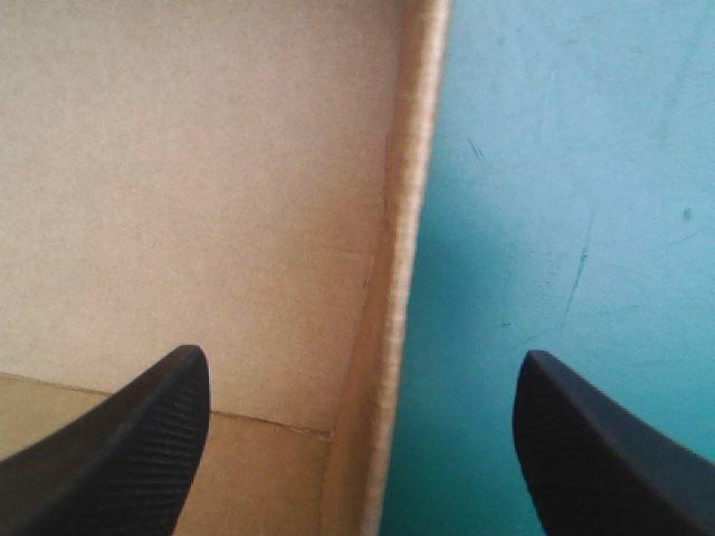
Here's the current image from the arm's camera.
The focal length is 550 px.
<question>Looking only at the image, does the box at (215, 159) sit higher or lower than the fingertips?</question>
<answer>higher</answer>
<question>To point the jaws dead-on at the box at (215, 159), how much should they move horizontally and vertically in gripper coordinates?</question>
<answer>left 5.4 cm and up 3.0 cm</answer>
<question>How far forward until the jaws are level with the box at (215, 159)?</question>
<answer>~9.8 cm</answer>
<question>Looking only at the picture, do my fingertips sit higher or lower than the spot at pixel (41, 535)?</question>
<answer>higher</answer>
